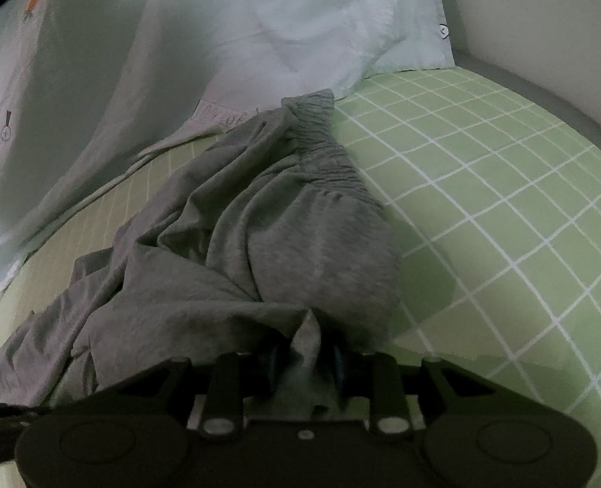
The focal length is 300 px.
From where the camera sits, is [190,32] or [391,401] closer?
[391,401]

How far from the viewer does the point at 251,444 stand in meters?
0.047

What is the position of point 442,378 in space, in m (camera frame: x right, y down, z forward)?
(0.039, 0.036, 0.069)

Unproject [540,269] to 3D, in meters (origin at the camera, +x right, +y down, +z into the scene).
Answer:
(0.167, 0.014, 0.159)

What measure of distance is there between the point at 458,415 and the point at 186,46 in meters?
0.473

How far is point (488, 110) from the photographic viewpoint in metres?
0.287

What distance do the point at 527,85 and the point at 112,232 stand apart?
60.3 cm

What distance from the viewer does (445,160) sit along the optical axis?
25.0 cm

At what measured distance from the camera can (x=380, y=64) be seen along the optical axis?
1.217 feet

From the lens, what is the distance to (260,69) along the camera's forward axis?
1.175 ft

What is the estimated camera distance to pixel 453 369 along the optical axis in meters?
0.075

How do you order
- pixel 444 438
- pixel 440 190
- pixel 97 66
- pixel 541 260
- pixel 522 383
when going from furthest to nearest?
pixel 97 66, pixel 440 190, pixel 541 260, pixel 522 383, pixel 444 438

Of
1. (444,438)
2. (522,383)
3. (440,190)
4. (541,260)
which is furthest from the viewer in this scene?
(440,190)

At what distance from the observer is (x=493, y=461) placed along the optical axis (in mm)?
35

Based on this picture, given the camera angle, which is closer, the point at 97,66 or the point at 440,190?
the point at 440,190

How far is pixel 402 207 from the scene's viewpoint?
22.8 cm

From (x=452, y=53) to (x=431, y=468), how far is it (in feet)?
1.681

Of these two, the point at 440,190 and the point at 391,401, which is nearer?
the point at 391,401

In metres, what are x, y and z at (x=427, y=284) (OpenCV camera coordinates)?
(0.083, 0.026, 0.181)

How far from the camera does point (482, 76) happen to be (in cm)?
34.1

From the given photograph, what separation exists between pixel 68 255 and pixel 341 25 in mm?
533

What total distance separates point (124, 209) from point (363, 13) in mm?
446
